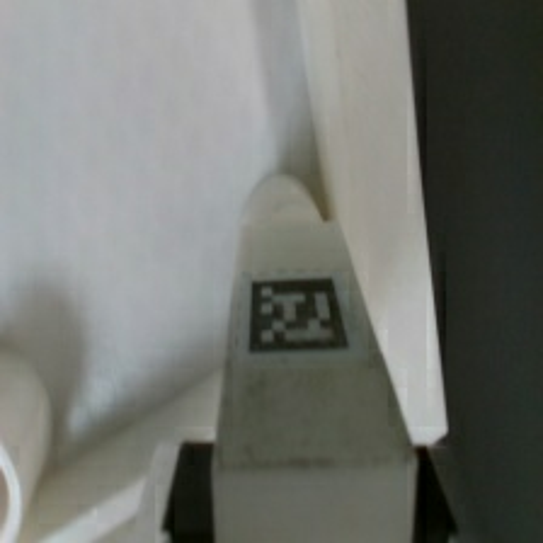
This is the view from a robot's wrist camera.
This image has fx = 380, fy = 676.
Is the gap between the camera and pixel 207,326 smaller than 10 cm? Nope
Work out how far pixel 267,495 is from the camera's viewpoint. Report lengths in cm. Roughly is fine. Maybe 6 cm.
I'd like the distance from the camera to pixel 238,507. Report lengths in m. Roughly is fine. I'd estimate 0.06 m.
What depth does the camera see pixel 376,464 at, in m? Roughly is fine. Estimated at 0.06 m.
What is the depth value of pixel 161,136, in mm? Around 139 mm.
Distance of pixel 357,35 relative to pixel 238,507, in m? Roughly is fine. They're about 0.08 m apart.
